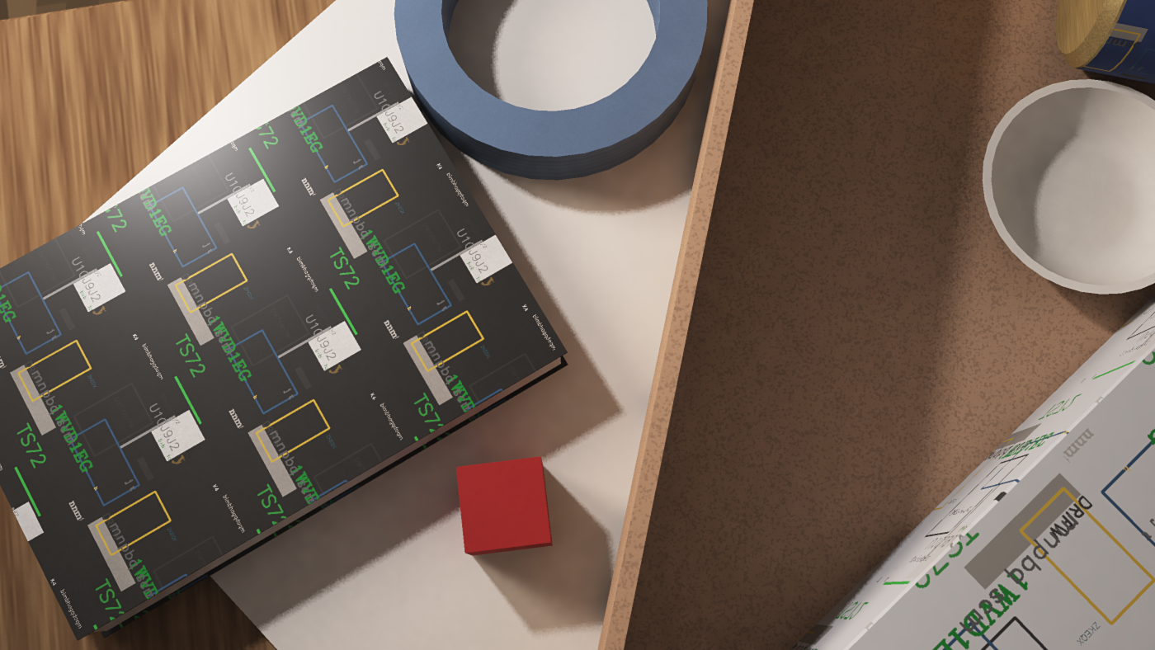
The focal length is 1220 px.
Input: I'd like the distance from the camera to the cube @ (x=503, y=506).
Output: 385 mm
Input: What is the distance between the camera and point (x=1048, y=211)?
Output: 427 mm
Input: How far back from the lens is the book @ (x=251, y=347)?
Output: 401 mm
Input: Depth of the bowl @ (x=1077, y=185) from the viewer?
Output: 429 mm
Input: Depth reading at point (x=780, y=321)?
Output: 423 mm
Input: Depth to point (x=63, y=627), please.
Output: 407 mm
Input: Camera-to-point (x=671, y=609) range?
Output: 402 mm
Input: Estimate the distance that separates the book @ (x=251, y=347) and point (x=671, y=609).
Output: 162 mm
